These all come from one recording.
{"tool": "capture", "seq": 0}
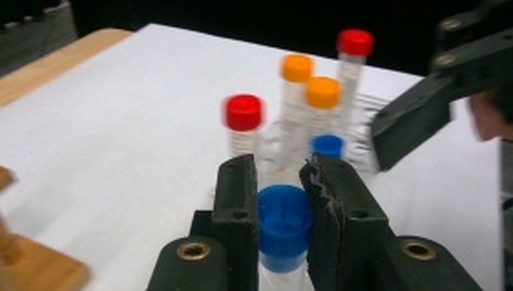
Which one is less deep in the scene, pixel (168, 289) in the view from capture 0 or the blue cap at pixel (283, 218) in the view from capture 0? Of pixel (168, 289) in the view from capture 0 and the blue cap at pixel (283, 218) in the view from capture 0, the lower depth value goes to pixel (168, 289) in the view from capture 0.
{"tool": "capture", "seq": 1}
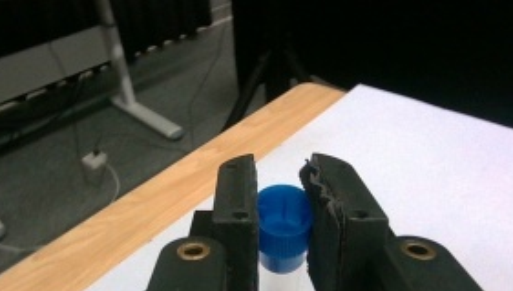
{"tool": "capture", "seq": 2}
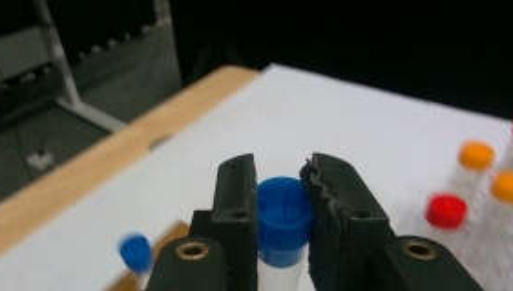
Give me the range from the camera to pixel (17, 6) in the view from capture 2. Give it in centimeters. Relative to the camera, pixel (17, 6) in the view from capture 2 sits at a depth of 171 centimeters.
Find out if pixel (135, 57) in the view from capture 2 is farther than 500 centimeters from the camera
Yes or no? no
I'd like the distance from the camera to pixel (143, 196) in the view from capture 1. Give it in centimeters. The distance from the camera to pixel (143, 196) in the view from capture 1 is 45 centimeters.
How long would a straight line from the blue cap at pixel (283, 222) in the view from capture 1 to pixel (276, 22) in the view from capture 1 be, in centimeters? A straight line from the blue cap at pixel (283, 222) in the view from capture 1 to pixel (276, 22) in the view from capture 1 would be 136 centimeters long.
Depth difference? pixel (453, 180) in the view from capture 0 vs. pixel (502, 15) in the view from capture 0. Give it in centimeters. Subtracting the depth of pixel (502, 15) in the view from capture 0 from that of pixel (453, 180) in the view from capture 0 gives 17 centimeters.
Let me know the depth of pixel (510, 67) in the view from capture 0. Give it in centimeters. Seen from the camera, pixel (510, 67) in the view from capture 0 lies at a depth of 16 centimeters.
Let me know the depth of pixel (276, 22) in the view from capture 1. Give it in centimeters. The depth at pixel (276, 22) in the view from capture 1 is 138 centimeters.
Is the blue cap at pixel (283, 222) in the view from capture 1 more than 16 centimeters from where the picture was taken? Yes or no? no
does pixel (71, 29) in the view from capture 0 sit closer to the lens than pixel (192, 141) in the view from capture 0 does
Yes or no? no
